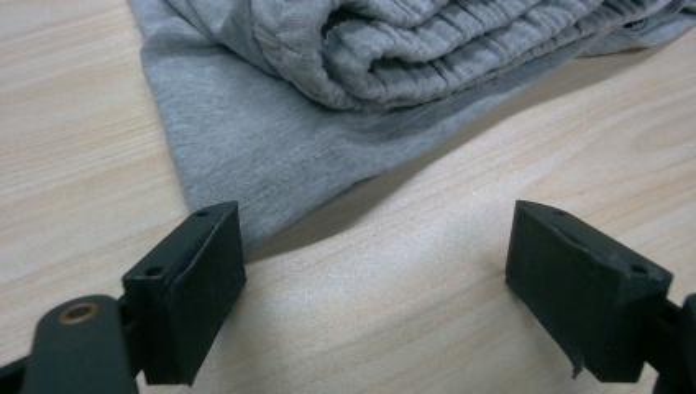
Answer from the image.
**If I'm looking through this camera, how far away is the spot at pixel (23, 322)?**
around 0.091 m

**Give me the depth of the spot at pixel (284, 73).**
around 0.113 m

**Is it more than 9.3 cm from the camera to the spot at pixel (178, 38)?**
yep

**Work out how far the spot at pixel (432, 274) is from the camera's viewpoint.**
around 0.101 m

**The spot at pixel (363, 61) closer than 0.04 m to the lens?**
nope

